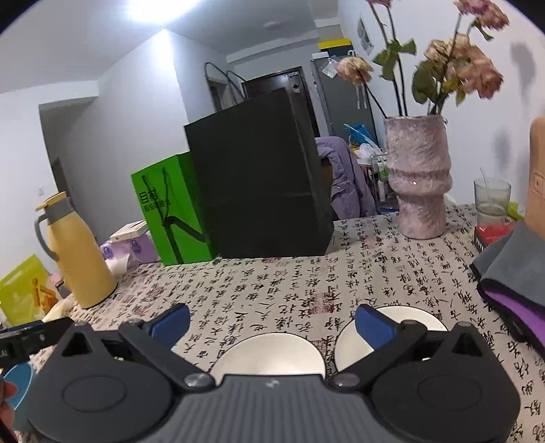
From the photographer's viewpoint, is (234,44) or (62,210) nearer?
(62,210)

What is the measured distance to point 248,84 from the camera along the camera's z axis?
165.88 inches

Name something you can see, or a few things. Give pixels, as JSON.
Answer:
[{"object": "glass", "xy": [492, 201]}]

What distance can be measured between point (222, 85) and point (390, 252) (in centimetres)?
428.6

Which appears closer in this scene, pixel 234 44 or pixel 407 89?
pixel 407 89

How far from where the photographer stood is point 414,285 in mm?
350

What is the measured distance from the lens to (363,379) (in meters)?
0.055

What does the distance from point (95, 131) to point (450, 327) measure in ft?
14.039

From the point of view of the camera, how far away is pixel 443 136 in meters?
0.357

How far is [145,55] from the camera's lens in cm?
221.5

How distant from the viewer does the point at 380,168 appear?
1746 mm

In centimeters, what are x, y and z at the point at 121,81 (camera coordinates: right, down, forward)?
(-206.0, -222.4, 242.0)

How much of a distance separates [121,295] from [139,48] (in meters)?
3.408

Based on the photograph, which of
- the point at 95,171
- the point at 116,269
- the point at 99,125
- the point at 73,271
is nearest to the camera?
the point at 73,271

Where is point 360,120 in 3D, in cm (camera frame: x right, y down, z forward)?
(101.6, -147.1, 257.8)

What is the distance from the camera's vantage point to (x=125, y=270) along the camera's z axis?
2.262 ft

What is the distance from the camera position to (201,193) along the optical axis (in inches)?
21.86

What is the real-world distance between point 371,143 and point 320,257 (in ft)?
6.435
